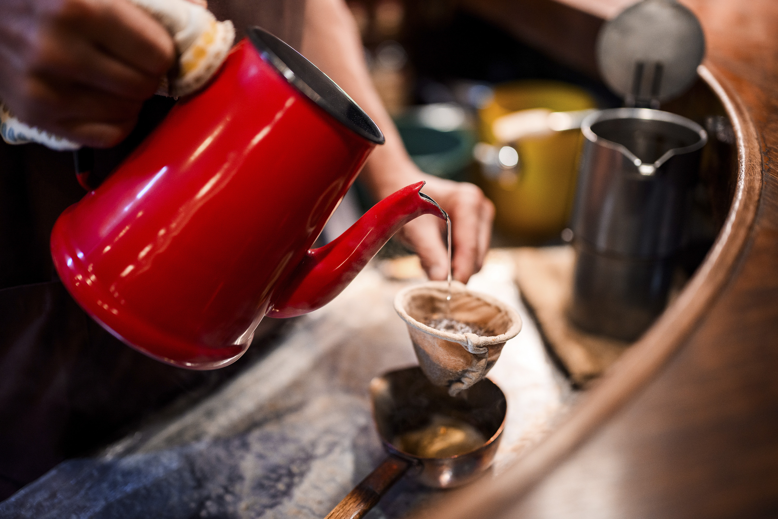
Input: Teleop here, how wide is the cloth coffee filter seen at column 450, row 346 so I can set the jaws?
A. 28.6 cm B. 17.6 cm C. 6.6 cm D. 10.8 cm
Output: C. 6.6 cm
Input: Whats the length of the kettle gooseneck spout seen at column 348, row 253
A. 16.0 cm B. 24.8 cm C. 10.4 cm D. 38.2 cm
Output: C. 10.4 cm
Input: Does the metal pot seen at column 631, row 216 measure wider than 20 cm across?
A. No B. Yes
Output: A. No
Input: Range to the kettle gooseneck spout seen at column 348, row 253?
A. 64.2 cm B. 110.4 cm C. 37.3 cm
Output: C. 37.3 cm
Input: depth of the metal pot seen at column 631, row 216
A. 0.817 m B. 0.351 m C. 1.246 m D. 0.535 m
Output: D. 0.535 m
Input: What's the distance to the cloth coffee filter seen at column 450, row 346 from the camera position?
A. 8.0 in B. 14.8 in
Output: B. 14.8 in
